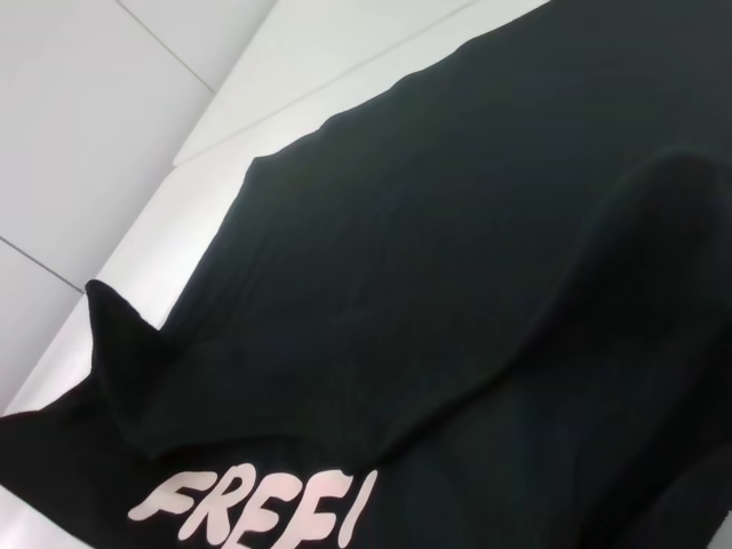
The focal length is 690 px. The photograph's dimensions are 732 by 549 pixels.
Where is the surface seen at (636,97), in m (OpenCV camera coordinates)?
(0.136, -0.092, 0.362)

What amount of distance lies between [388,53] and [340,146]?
13.2cm

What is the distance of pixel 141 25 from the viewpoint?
1.051 metres

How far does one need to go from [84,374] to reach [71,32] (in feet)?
1.761

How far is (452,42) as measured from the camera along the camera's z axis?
1.867ft

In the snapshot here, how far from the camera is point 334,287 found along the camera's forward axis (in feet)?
1.477

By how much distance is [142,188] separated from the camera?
104.3 centimetres

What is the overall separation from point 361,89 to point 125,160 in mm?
518

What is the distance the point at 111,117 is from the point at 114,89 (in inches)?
1.64

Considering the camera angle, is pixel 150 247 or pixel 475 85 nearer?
pixel 475 85

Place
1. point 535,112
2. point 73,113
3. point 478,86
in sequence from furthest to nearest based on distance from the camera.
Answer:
point 73,113
point 478,86
point 535,112

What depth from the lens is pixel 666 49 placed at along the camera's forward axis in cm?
36.9

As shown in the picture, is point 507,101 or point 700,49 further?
point 507,101

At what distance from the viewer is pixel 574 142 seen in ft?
1.225

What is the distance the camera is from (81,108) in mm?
991

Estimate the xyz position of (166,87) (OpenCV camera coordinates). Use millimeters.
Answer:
(-318, -291, 1074)

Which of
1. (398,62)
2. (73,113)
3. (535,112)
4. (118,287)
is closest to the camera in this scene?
(535,112)

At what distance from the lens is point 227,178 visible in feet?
2.558

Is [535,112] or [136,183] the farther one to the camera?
[136,183]

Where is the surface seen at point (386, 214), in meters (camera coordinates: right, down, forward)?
(0.009, -0.041, 0.462)

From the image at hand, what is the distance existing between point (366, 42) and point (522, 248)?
0.446 metres

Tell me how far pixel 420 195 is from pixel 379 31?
1.116 feet

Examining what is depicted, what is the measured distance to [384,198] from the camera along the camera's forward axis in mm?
476
